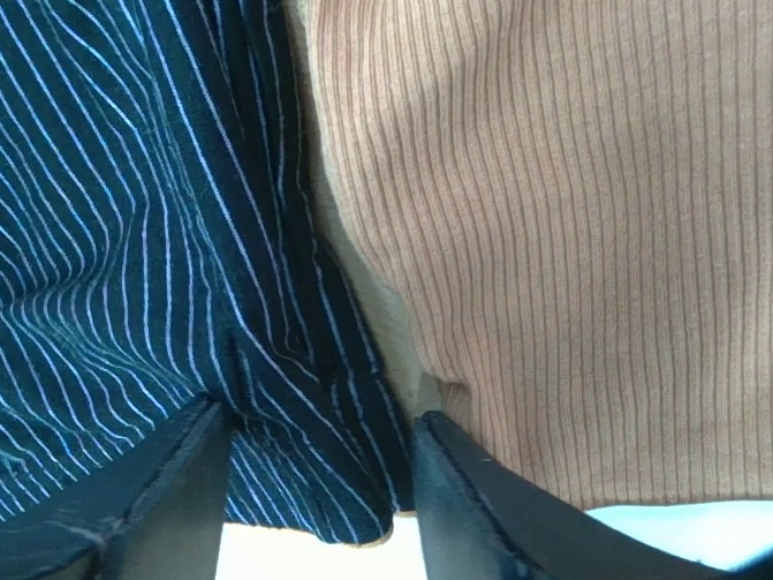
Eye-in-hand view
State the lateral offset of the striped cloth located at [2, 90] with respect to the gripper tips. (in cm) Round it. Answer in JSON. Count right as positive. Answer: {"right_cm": -7}
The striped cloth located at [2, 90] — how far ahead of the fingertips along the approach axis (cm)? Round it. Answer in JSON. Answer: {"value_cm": 5}
